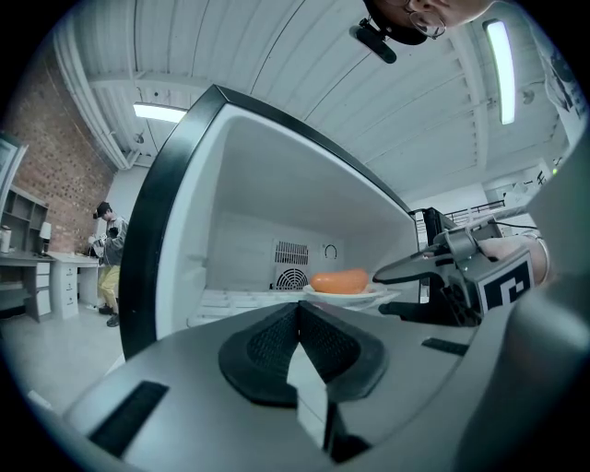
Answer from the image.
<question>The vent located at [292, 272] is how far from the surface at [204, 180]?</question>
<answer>~270 millimeters</answer>
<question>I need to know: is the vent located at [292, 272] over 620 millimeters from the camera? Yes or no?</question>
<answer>no</answer>
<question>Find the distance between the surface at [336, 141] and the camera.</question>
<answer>~1763 millimeters</answer>
